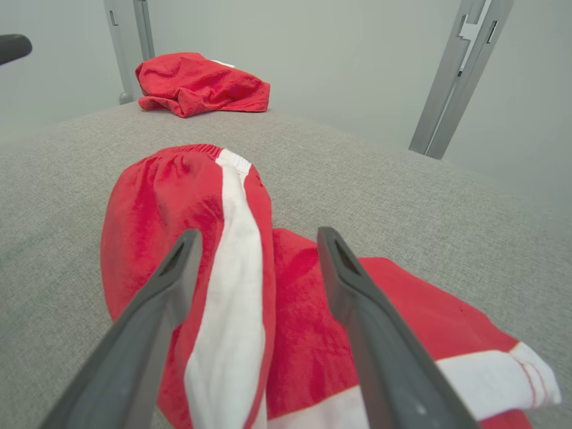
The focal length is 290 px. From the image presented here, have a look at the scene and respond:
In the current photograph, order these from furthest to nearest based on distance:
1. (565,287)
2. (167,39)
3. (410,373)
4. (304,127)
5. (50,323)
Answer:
1. (167,39)
2. (304,127)
3. (565,287)
4. (50,323)
5. (410,373)

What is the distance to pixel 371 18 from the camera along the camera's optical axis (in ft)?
2.049

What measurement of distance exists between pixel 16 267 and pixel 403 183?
352 millimetres

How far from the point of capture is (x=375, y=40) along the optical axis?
2.097 feet

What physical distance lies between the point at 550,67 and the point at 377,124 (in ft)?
0.991

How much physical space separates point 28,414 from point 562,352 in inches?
11.96

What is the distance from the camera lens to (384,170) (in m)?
0.335

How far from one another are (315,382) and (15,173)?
0.367m

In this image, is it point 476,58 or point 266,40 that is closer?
point 476,58

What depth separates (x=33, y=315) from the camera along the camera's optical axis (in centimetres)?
17.4

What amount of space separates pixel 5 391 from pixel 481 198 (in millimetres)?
410

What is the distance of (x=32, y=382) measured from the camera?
0.484 feet

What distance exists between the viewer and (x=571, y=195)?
57.6 cm

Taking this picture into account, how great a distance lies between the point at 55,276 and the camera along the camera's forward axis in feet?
0.637

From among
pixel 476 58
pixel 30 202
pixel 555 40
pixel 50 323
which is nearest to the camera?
pixel 50 323

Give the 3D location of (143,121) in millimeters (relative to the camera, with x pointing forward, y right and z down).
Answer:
(397, -204, -134)

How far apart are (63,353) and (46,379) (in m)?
0.015

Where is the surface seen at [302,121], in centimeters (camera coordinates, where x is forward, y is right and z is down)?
(45.2, 2.5, -14.1)

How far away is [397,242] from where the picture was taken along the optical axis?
24.1cm

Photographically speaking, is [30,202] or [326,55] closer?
[30,202]

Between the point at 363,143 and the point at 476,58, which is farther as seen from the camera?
the point at 476,58

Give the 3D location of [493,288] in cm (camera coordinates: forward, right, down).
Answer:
(21.6, 14.1, 5.0)

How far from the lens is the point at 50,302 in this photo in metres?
0.180
